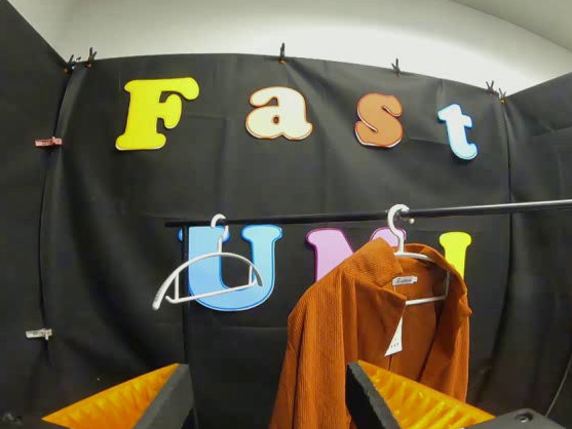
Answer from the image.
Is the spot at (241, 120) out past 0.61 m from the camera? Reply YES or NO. YES.
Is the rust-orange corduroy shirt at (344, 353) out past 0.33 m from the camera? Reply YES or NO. YES.
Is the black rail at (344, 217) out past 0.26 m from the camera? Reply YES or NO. YES.
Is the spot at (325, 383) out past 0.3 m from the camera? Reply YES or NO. YES.
